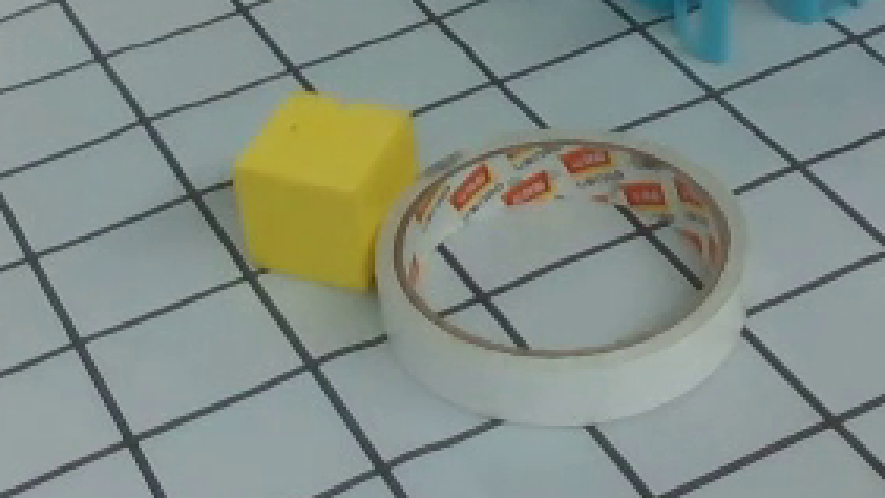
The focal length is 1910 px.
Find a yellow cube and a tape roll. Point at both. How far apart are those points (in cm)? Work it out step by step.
Yellow cube: pixel (332, 165), depth ≈ 48.0 cm
Tape roll: pixel (618, 379), depth ≈ 44.4 cm
Gap in the image plane ≈ 8.3 cm
Depth gap = 48.0 - 44.4 = 3.6 cm
Total distance = √(gap in the image plane² + depth gap²) = √(8.3² + 3.6²) = 9.0 cm
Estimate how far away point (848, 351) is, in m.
0.461
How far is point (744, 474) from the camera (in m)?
0.432
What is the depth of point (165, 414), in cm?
46.4
